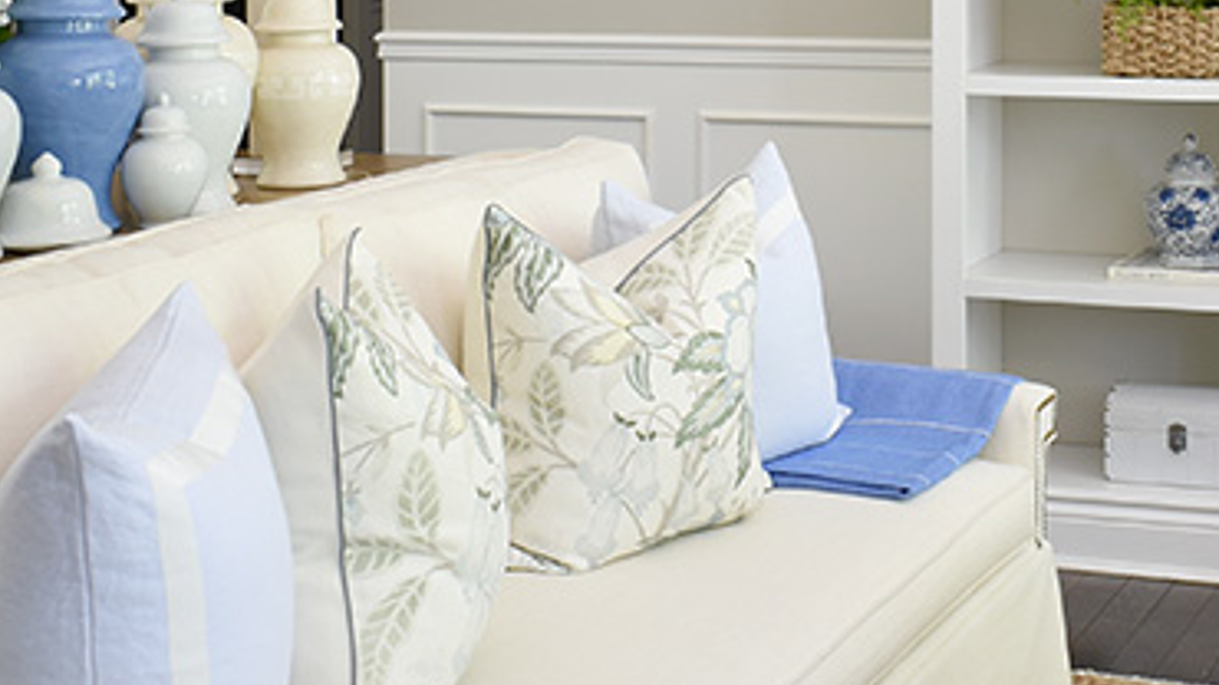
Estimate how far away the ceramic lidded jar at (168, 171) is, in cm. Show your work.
Edge pixels: (162, 97), (162, 225)
True size: about 14.3 cm
Apparent size = 225 - 97 = 128 px
Focal length: about 2420 px
Distance from the camera = focal length * true size / apparent size = 2420 * 14.3 / 128 = 270.4 cm
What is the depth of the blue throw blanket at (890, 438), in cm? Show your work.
Edge pixels: (766, 469), (1013, 382)
True size: about 35.9 cm
Apparent size = sqrt((1013 - 766)^2 + (469 - 382)^2) = 262 px
Distance from the camera = focal length * true size / apparent size = 2420 * 35.9 / 262 = 331.6 cm
